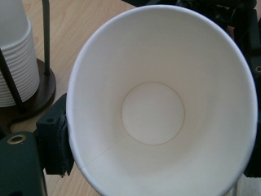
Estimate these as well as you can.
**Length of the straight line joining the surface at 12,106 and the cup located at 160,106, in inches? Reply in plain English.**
distance from the surface at 12,106 to the cup located at 160,106 is roughly 7.3 inches

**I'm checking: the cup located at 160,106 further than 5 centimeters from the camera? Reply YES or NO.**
YES.

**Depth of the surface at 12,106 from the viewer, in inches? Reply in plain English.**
The camera is separated from the surface at 12,106 by 8.2 inches.

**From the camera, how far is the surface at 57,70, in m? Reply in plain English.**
The estimated depth of the surface at 57,70 from the camera is 0.273 meters.

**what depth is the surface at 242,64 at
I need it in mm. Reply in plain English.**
The surface at 242,64 appears at a camera distance of 64 millimeters.

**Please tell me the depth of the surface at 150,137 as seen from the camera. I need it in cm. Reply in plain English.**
The surface at 150,137 appears at a camera distance of 11.2 centimeters.

